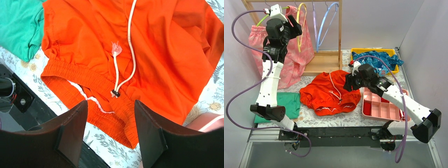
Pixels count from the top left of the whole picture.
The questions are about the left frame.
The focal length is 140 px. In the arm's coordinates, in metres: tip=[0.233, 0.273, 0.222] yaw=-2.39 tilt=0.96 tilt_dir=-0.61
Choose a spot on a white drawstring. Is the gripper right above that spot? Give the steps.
White drawstring: at (129, 35)
Going straight down, the gripper lands at: (131, 98)
Offset right in the picture ~ -0.005 m
Offset up in the picture ~ 0.134 m
Picture right, in the arm's axes = (cos(yaw), sin(yaw)) = (cos(-2.39), sin(-2.39)) = (-0.731, -0.683)
Picture up, in the arm's axes = (-sin(yaw), cos(yaw)) = (0.683, -0.731)
Move = offset right * picture right + offset up * picture up = -0.005 * (-0.731, -0.683) + 0.134 * (0.683, -0.731) = (0.095, -0.095) m
New position = tip + move = (0.233, 0.273) + (0.095, -0.095) = (0.328, 0.178) m
Distance to move = sqrt(0.095**2 + (-0.095)**2) = 0.134 m
Lined up (within 0.02 m)? 0.134 >= 0.02, so no
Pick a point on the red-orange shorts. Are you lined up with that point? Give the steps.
Red-orange shorts: at (87, 38)
Going straight down, the gripper lands at: (131, 98)
Offset right in the picture ~ -0.111 m
Offset up in the picture ~ 0.146 m
Picture right, in the arm's axes = (cos(yaw), sin(yaw)) = (cos(-2.39), sin(-2.39)) = (-0.731, -0.683)
Picture up, in the arm's axes = (-sin(yaw), cos(yaw)) = (0.683, -0.731)
Move = offset right * picture right + offset up * picture up = -0.111 * (-0.731, -0.683) + 0.146 * (0.683, -0.731) = (0.181, -0.031) m
New position = tip + move = (0.233, 0.273) + (0.181, -0.031) = (0.414, 0.242) m
Distance to move = sqrt(0.181**2 + (-0.031)**2) = 0.184 m
Lined up (within 0.02 m)? 0.184 >= 0.02, so no
